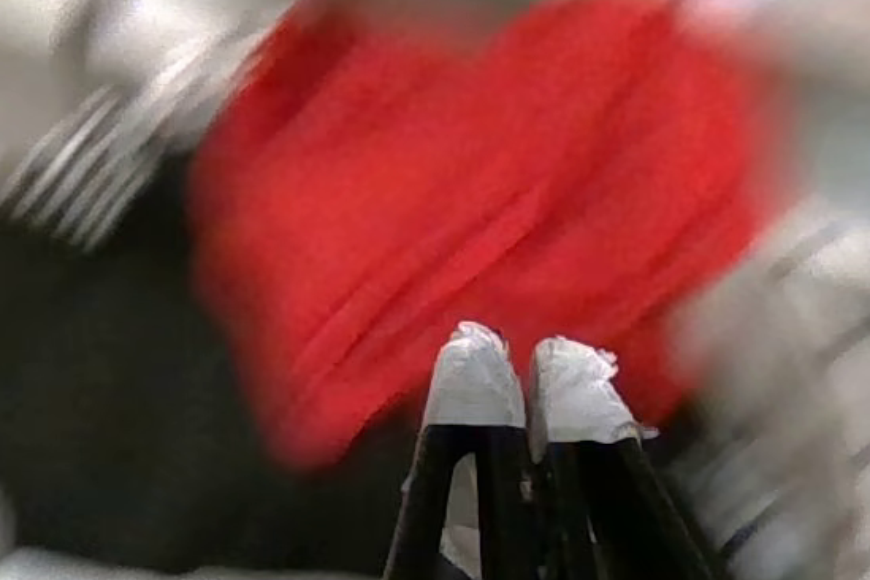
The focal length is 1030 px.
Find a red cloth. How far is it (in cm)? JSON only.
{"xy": [509, 184], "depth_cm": 35.7}
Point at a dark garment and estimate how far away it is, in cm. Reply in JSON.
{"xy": [143, 482], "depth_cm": 37.2}
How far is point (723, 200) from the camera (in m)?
0.388
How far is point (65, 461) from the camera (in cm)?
37.5
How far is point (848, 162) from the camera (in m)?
0.545
